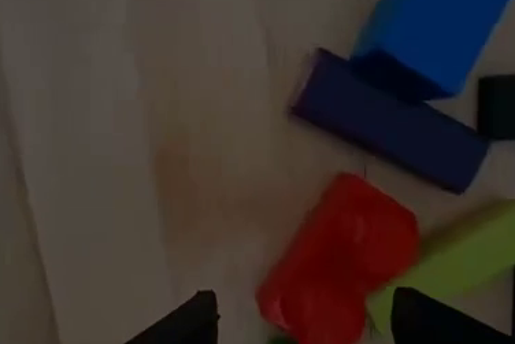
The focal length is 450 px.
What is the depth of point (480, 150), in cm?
16.9
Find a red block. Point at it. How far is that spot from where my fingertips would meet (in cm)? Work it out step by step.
Where the fingertips would meet: pixel (309, 307), depth ≈ 11.0 cm
Red block: pixel (352, 251), depth ≈ 15.1 cm
Ahead = object depth - fingertip depth = 15.1 - 11.0 = 4.1 cm
Right of the fingertips ≈ 1.8 cm
Down from the fingertips ≈ -1.2 cm
Straight-line distance = √(ahead² + right² + down²) = √(4.1² + 1.8² + (-1.2)²) = 4.6 cm
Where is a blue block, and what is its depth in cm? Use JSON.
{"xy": [434, 18], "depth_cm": 13.8}
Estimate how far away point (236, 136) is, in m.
0.169
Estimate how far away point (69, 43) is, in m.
0.153
